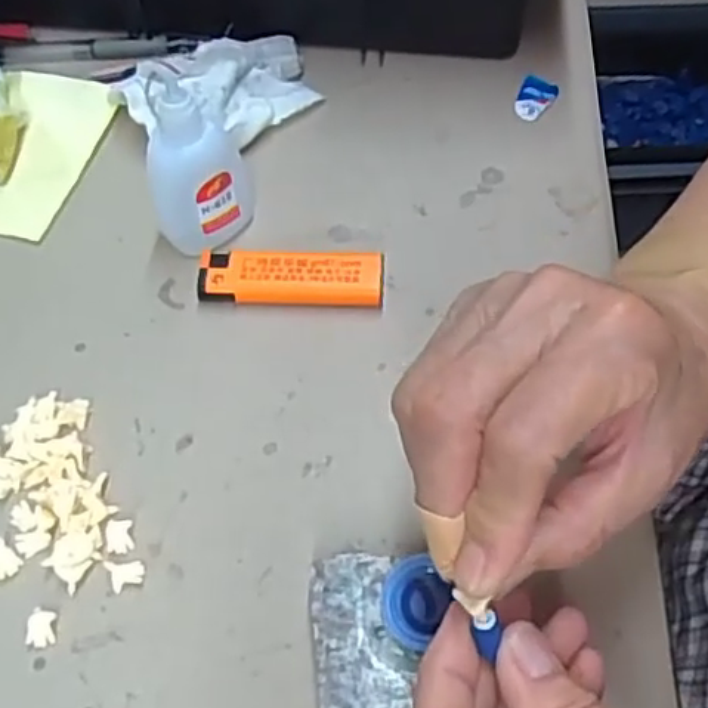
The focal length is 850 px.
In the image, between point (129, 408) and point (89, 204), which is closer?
point (129, 408)

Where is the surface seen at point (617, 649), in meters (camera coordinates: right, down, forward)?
(0.092, 0.101, 0.305)

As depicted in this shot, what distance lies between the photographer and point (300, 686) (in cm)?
30.1

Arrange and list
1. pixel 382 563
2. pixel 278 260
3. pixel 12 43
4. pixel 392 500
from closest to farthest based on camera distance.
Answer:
pixel 382 563 < pixel 392 500 < pixel 278 260 < pixel 12 43

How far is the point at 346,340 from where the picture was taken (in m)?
0.37

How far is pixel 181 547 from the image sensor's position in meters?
0.33

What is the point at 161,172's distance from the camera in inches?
14.01

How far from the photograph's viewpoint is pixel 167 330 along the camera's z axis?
14.80 inches

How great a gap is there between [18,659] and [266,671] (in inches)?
3.32

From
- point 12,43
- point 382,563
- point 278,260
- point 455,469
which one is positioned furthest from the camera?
point 12,43

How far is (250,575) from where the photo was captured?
32.2cm

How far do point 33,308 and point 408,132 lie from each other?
200mm

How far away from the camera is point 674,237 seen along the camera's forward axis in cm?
30.8

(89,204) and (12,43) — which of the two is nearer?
(89,204)

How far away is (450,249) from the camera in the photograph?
392mm

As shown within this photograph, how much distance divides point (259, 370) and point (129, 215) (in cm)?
10.6

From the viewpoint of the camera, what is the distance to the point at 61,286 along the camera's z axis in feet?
1.27

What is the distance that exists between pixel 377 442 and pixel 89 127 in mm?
222

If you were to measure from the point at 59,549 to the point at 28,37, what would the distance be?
28.8 centimetres

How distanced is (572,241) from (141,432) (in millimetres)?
208

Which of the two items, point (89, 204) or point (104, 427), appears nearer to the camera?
point (104, 427)

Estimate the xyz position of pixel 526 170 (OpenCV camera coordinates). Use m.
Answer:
(0.086, -0.092, 0.413)

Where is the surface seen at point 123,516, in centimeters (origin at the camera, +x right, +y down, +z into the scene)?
(-8.6, 5.9, 33.1)
